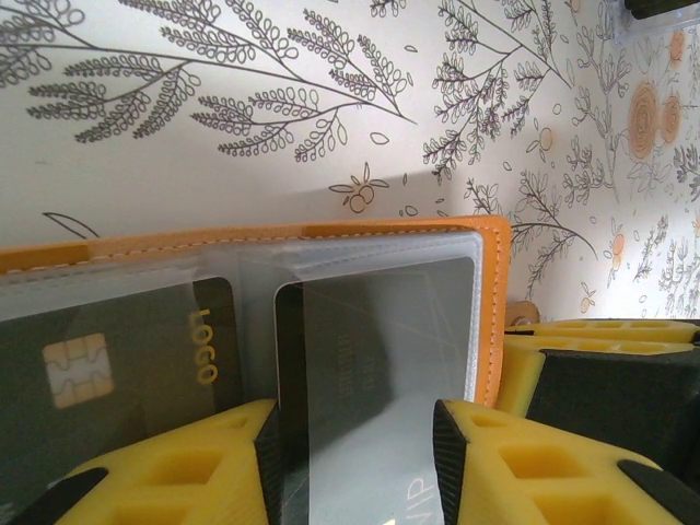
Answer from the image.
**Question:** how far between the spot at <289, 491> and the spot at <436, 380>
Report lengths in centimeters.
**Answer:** 4.6 cm.

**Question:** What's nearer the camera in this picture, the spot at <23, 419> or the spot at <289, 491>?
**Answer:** The spot at <23, 419>.

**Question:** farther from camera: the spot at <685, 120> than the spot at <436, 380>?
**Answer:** Yes.

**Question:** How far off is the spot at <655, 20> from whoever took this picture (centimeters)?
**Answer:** 18.7 cm.

